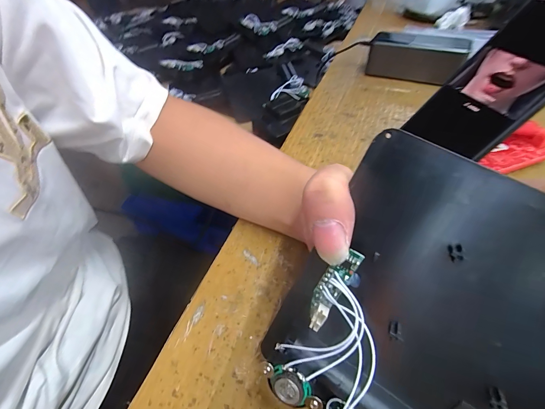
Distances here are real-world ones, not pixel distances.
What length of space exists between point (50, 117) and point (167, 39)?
56.6 centimetres

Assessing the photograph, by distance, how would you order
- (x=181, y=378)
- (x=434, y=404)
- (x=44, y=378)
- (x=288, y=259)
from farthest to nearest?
(x=44, y=378) > (x=288, y=259) > (x=181, y=378) > (x=434, y=404)

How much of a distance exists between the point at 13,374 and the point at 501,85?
454mm

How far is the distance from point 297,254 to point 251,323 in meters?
0.06

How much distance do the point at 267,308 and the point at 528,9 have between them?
0.32m

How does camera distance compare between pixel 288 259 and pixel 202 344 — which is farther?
pixel 288 259

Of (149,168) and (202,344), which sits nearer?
(202,344)

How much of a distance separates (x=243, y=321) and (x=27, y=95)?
0.728 feet

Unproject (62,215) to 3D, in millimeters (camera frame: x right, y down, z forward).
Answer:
(-173, 9, 238)

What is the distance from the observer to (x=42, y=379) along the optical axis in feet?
0.83

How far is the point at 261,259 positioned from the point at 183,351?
3.21 inches

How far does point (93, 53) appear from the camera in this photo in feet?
0.74

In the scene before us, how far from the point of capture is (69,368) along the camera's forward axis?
10.28 inches

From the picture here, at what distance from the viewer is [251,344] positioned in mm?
183

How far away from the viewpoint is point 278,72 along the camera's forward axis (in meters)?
0.53

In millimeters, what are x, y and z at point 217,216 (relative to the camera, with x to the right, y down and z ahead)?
(-152, 33, 793)

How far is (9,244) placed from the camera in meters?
0.19

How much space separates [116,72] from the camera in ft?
0.78

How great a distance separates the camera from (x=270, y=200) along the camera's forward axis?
0.21 m

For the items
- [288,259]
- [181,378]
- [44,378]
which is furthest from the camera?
[44,378]

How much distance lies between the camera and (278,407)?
0.16m

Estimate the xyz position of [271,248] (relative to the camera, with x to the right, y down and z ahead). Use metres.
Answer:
(-0.001, 0.035, 0.233)

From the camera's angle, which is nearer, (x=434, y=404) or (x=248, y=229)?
(x=434, y=404)
